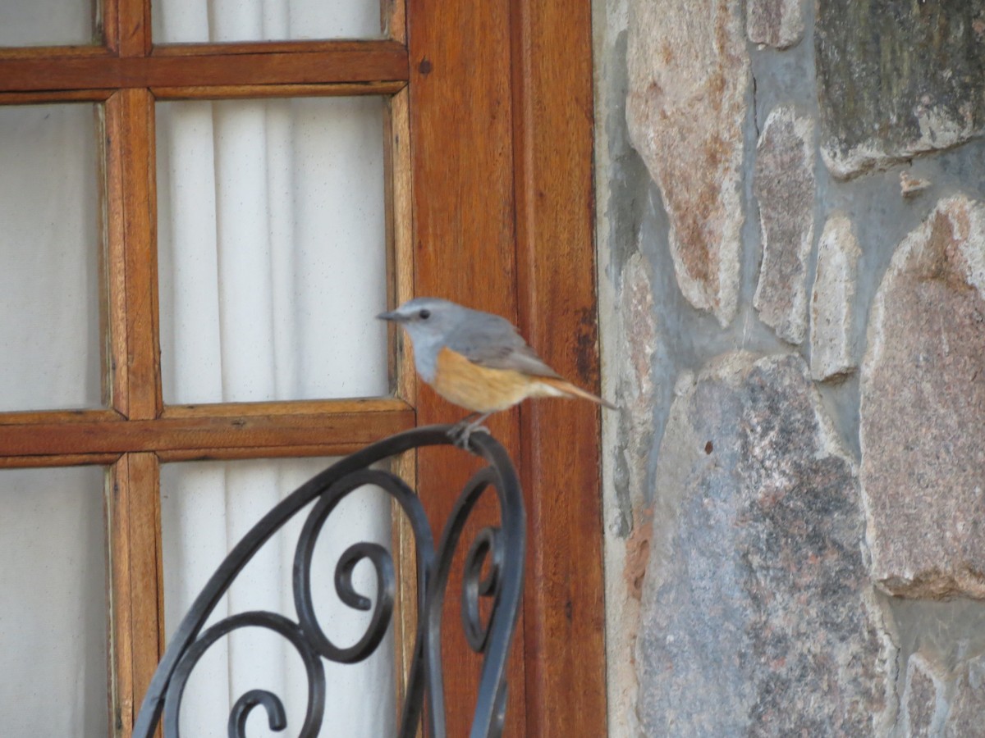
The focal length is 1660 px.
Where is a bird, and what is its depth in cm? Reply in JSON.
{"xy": [477, 360], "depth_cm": 121.6}
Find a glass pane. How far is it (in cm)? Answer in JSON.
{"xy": [272, 248], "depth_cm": 140.4}
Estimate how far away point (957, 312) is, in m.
0.994
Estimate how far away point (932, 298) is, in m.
1.013
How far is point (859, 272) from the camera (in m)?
1.076
